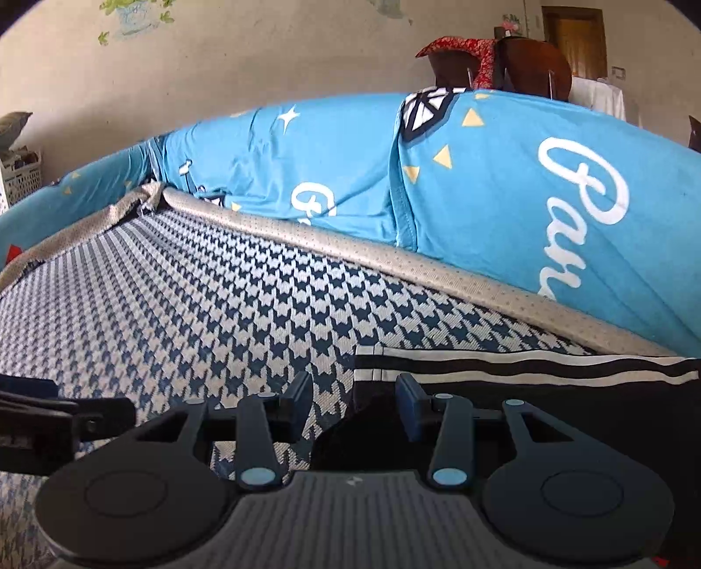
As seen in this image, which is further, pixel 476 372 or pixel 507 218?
pixel 507 218

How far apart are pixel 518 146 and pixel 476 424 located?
0.785ft

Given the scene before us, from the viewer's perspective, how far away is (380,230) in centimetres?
33.0

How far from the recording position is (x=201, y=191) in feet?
1.790

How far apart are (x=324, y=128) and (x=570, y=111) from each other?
0.269 metres

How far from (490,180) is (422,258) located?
0.095 meters

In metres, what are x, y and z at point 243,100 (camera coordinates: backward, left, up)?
(-1.081, 0.441, 0.819)

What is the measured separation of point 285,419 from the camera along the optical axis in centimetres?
8.8

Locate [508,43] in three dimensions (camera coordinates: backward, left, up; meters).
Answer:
(-0.858, -0.603, 1.015)

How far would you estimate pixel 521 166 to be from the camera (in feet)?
0.737

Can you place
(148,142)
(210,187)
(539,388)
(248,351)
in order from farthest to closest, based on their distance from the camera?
(148,142), (210,187), (248,351), (539,388)

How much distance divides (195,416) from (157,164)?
80.4cm

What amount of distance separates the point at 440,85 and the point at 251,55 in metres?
0.932

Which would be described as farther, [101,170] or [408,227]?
[101,170]

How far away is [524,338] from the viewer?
0.216m

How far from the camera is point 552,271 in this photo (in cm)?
23.3

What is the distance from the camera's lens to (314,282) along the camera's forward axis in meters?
0.305

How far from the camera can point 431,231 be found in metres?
0.291

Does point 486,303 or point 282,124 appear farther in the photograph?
point 282,124

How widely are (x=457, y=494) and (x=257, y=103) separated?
1425mm

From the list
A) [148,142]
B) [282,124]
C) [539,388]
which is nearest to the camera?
[539,388]

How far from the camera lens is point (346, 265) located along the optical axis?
0.323 meters

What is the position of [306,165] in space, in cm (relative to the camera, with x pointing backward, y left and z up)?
(-37.6, 5.8, 17.1)
